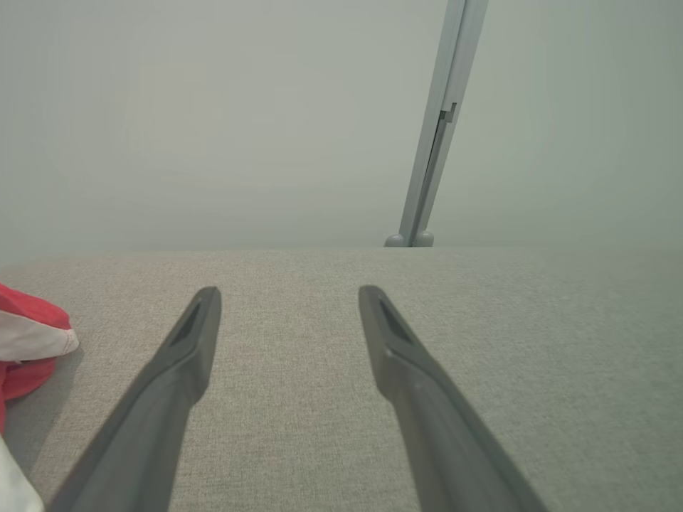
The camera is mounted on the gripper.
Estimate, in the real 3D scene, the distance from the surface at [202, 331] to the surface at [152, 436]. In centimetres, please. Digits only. 2.8
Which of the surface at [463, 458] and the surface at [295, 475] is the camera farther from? surface at [295, 475]
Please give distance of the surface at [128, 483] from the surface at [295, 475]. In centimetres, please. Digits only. 16.7
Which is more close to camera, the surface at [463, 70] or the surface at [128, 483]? surface at [128, 483]
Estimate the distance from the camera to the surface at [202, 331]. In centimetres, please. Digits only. 8.2
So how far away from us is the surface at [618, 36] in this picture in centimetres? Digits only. 66.1
